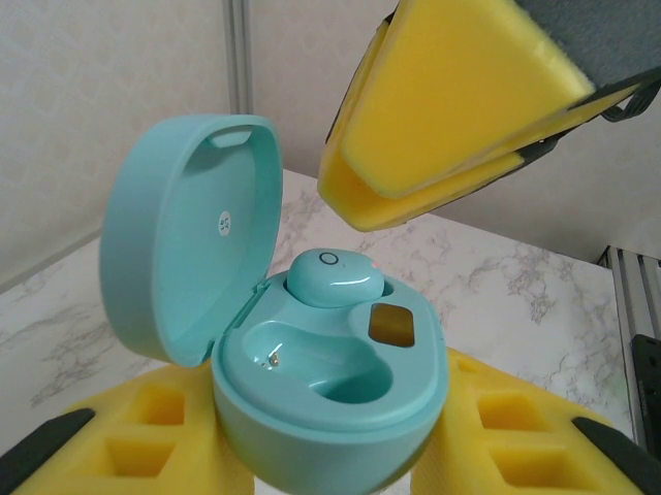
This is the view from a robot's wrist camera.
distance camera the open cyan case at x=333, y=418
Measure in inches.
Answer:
2.1 inches.
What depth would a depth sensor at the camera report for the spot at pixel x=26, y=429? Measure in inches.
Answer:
14.3 inches.
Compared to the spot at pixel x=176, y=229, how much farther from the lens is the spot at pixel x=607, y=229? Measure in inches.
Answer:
23.6 inches.
